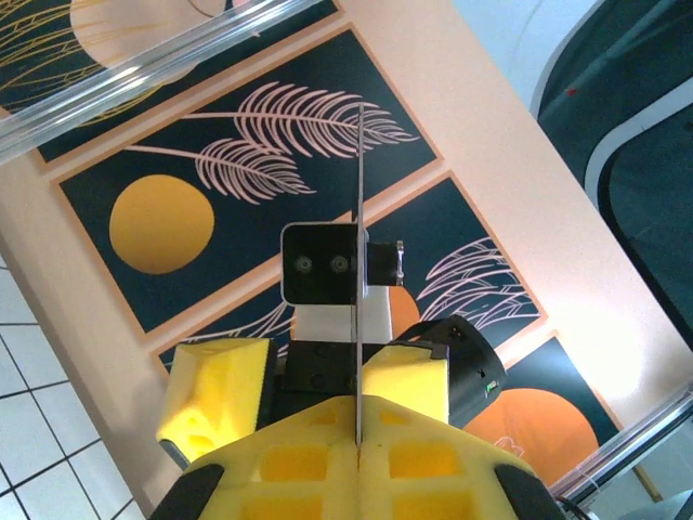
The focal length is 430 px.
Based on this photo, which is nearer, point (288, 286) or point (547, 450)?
point (288, 286)

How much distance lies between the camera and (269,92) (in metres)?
0.806

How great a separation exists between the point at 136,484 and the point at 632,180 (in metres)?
1.893

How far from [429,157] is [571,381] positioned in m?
0.490

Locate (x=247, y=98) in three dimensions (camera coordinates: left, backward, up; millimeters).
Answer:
(182, -801, 309)

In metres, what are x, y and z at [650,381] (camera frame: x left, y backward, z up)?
(-0.568, -0.788, -0.222)

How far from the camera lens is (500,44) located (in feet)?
3.894

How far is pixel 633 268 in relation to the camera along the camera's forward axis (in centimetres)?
83.2

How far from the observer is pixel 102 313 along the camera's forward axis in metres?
0.715

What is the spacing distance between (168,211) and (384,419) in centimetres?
75.8

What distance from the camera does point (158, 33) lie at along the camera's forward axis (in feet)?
2.476

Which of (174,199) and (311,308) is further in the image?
(174,199)

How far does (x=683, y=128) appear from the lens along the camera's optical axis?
4.772 ft

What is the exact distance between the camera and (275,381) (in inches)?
7.92

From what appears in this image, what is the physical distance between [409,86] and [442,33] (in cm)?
14.3

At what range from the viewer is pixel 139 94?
2.567 feet

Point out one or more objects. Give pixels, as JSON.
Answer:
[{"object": "card", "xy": [358, 217]}]
